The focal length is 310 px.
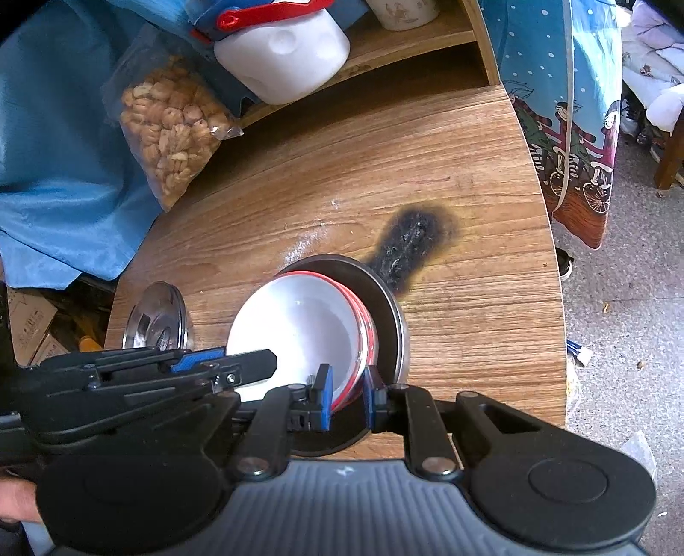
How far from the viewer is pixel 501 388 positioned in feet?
0.551

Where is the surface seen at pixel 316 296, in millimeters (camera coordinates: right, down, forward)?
(-16, -1, 170)

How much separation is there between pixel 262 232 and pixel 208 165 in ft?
0.812

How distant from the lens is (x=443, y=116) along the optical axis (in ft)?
0.828

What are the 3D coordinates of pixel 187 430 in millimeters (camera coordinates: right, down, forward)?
(-39, 33, 66)

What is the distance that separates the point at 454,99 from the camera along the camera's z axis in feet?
0.829

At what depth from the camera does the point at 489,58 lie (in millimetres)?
205

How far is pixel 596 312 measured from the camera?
68.1cm

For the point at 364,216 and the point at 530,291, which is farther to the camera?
the point at 364,216

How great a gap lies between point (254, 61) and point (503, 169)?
0.225 metres

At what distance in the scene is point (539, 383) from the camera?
0.156 m

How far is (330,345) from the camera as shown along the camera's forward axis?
16.5cm

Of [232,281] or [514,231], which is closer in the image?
[514,231]

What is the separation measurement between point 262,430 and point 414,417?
0.129 ft

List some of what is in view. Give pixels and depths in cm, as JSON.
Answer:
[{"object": "steel plate", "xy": [156, 318], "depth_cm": 36.9}]

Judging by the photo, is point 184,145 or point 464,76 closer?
point 464,76

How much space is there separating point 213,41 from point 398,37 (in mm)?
174

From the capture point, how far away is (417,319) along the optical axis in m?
0.210
